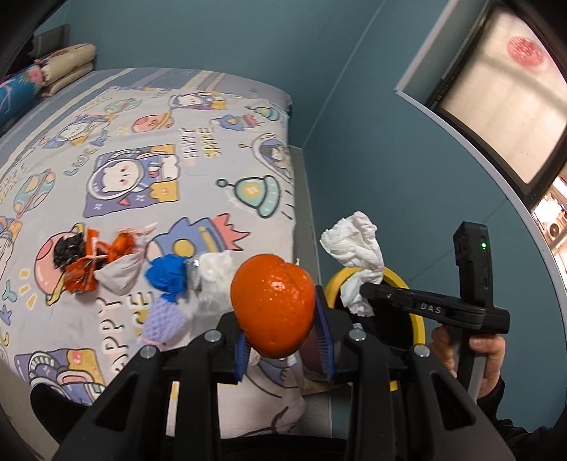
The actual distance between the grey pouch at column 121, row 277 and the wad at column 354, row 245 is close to 356 millimeters.
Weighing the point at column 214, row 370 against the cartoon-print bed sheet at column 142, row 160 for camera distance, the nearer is the point at column 214, row 370.
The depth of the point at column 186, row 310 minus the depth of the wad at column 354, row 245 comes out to 83 millimeters.
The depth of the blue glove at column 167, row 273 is 315 millimeters.
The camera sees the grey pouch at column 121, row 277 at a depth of 283 millimeters.
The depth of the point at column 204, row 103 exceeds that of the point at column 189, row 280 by 437 millimeters.
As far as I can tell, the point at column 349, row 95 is 1084 millimeters from the camera.
